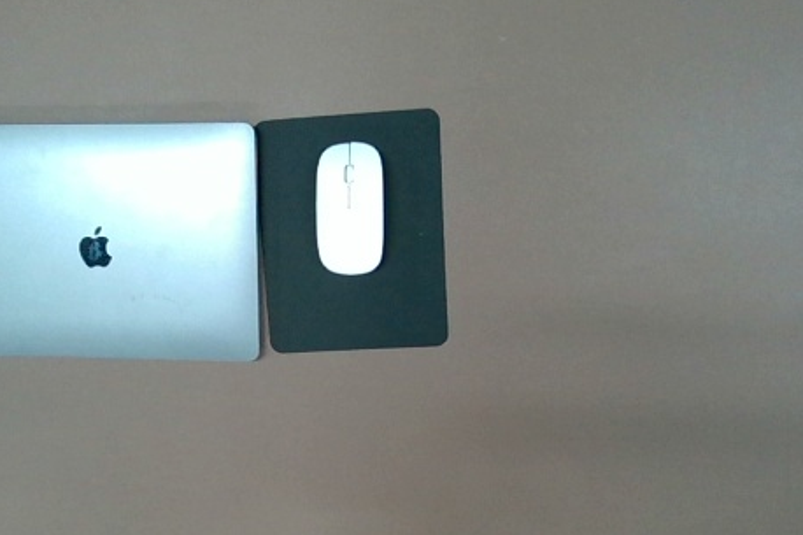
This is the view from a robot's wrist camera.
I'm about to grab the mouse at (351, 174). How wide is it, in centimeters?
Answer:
5.8 centimeters.
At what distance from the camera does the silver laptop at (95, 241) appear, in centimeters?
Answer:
61.6 centimeters.
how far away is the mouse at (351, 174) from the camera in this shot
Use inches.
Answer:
23.0 inches.
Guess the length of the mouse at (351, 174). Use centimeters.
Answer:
11.3 centimeters.
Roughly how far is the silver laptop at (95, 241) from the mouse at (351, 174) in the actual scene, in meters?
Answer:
0.241 meters.
